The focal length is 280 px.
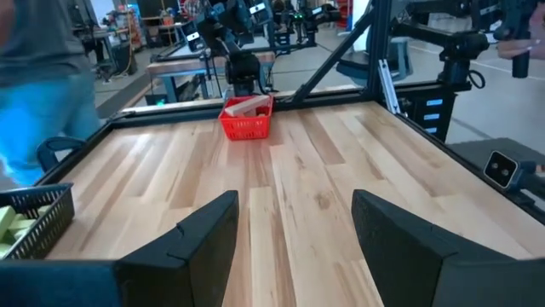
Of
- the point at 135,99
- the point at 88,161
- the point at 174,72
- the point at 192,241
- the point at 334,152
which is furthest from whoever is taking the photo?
the point at 135,99

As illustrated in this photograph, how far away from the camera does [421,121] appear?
81.3 cm

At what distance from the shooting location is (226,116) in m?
0.645

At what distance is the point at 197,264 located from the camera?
0.205 ft

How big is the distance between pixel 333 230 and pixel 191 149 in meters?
0.377

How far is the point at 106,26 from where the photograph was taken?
148.62 inches

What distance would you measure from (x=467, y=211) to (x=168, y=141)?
604mm

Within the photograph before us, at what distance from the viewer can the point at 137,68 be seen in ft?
13.541

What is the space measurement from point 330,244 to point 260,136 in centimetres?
33.8

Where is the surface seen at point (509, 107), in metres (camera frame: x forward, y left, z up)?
(2.685, -2.315, 0.474)

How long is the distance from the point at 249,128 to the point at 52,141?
0.424 m

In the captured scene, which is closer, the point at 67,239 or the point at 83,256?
the point at 83,256

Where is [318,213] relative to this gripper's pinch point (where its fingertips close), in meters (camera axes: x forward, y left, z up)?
(0.283, -0.053, -0.063)

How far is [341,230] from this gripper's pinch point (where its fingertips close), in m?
0.274

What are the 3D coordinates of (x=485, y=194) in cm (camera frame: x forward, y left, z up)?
(39.8, -30.8, -5.5)

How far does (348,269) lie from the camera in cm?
30.8

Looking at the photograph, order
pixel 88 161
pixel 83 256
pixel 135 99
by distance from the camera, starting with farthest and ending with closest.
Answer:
1. pixel 135 99
2. pixel 88 161
3. pixel 83 256

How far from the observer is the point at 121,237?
0.382 meters

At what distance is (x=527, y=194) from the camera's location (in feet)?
1.239

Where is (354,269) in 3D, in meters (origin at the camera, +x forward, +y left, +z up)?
(0.306, -0.089, -0.127)

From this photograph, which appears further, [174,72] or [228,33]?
[174,72]

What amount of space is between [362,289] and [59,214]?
412 millimetres

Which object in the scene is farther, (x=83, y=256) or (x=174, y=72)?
(x=174, y=72)

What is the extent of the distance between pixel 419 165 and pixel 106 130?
0.740 metres

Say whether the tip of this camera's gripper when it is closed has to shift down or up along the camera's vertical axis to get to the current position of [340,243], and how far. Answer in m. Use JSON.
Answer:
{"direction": "down", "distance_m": 0.089}

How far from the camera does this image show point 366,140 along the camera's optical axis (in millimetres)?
577

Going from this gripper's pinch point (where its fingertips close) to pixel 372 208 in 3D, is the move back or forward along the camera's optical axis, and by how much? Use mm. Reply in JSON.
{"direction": "back", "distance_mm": 21}
